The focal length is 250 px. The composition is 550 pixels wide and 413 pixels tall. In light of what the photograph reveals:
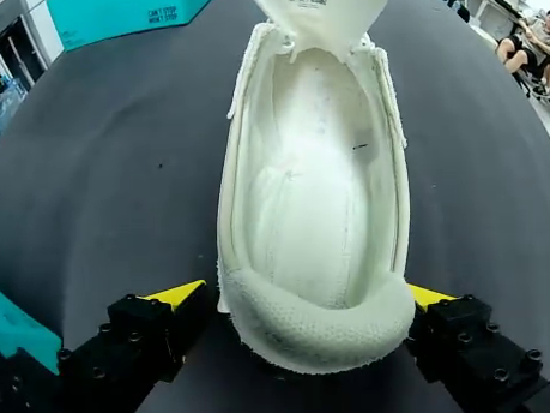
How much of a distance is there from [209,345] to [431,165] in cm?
23.2

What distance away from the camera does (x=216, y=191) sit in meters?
0.185

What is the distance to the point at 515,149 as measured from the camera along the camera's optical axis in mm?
214

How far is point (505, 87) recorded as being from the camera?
0.281 m

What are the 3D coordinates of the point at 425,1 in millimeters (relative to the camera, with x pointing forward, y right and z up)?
(447, 417, 584)

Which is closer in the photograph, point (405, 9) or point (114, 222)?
point (114, 222)

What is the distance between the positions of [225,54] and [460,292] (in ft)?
1.115

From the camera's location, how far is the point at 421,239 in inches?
6.66

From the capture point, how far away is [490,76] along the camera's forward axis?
11.40 inches

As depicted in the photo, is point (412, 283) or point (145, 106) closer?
point (412, 283)

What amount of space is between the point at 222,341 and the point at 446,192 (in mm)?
213

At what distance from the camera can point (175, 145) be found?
0.664 feet

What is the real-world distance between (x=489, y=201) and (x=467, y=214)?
4.1cm

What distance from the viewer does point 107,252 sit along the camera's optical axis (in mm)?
162

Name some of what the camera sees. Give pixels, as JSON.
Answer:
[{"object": "shoe", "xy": [315, 172]}]

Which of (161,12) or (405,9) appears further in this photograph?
(405,9)

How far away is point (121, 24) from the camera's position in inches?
11.08

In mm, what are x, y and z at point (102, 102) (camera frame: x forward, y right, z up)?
(230, -208, 116)
